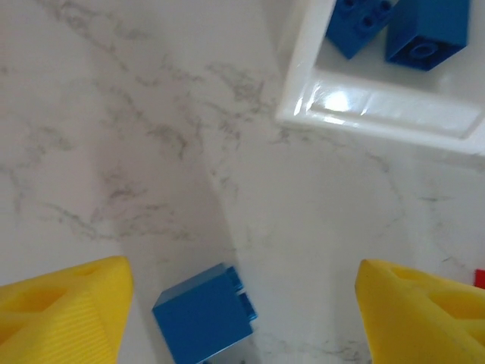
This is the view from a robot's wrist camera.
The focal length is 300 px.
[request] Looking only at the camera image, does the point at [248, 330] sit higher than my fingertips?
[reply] No.
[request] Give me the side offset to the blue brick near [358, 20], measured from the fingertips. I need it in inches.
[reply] Estimate: 2.6 in right.
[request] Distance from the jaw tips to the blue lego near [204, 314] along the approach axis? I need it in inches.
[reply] Around 0.8 in to go.
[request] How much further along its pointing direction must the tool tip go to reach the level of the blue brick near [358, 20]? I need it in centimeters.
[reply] Roughly 13.2 cm.
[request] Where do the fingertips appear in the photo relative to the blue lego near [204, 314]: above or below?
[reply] The fingertips appear above the blue lego near [204, 314] in the photo.
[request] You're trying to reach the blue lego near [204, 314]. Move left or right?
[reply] Easy: left.
